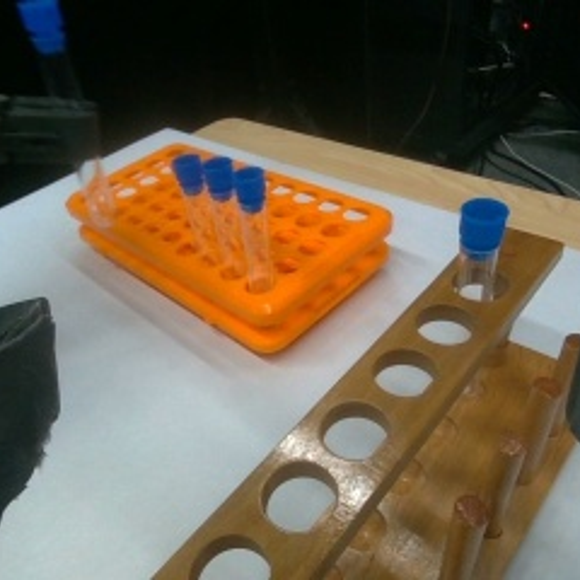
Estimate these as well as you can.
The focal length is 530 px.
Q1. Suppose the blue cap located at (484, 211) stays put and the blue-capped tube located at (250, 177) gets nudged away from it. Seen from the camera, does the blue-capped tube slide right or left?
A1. left

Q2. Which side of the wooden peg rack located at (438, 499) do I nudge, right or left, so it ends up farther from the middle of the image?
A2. left

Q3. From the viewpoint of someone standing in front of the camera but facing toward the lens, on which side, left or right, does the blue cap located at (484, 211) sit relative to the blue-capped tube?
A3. left

